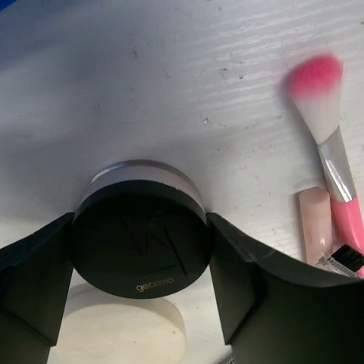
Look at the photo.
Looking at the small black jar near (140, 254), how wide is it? ~5.6 cm
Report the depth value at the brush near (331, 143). ~12.4 cm
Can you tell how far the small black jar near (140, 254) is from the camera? ~12.3 cm
